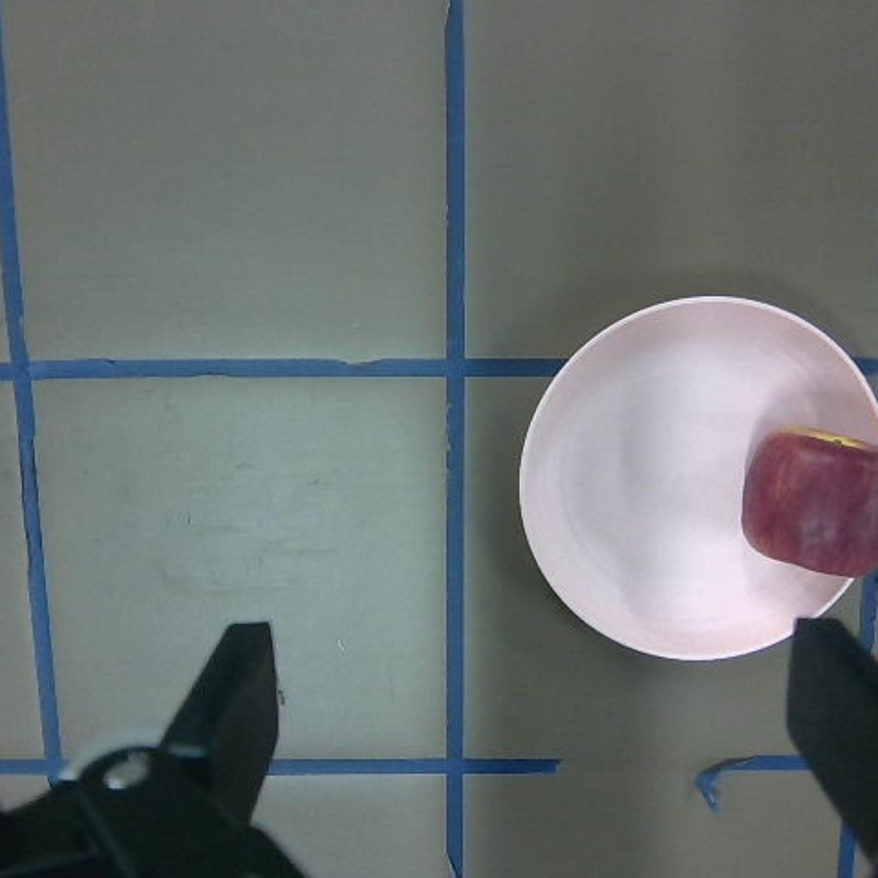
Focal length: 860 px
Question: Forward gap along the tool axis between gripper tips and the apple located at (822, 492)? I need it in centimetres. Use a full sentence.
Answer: Projected onto the approach axis, the distance from the fingertips to the apple located at (822, 492) comes to 24.7 centimetres.

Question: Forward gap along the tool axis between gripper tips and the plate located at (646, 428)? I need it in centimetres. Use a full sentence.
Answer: Projected onto the approach axis, the distance from the fingertips to the plate located at (646, 428) comes to 31.3 centimetres.

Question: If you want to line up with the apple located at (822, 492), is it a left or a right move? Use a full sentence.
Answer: Aligning the TCP with the apple located at (822, 492) requires a shift to the right.

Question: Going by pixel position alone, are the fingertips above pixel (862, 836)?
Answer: Yes.

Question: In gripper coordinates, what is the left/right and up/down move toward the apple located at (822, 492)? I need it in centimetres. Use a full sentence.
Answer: The sideways and vertical offset from the gripper's axis to the apple located at (822, 492) is 15.1 centimetres right and 3.9 centimetres down.

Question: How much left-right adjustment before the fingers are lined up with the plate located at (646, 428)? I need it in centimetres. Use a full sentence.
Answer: The left-right offset of the plate located at (646, 428) with respect to the end effector is 7.9 centimetres right.

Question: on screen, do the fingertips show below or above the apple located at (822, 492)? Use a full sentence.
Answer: The fingertips appear below the apple located at (822, 492) in the picture.

